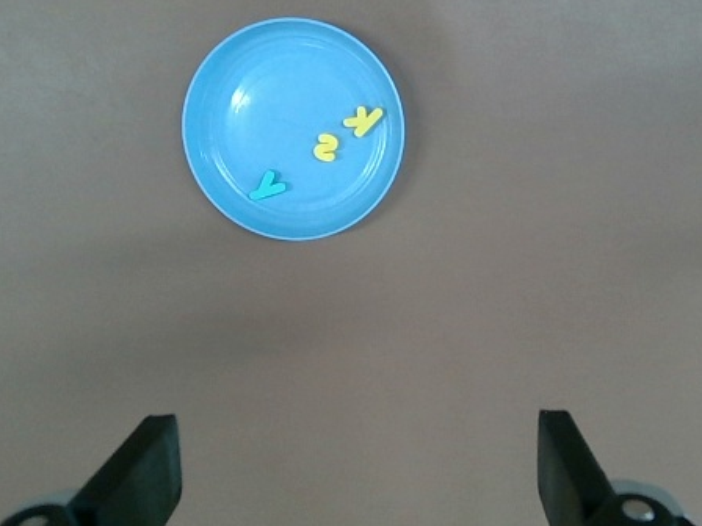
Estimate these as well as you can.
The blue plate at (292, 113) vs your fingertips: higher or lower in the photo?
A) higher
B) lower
A
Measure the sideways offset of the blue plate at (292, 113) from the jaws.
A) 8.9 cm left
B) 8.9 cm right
A
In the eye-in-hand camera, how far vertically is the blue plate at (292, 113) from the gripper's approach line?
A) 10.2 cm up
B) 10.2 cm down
A
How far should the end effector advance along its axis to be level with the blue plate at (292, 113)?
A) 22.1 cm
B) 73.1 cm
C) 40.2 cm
C
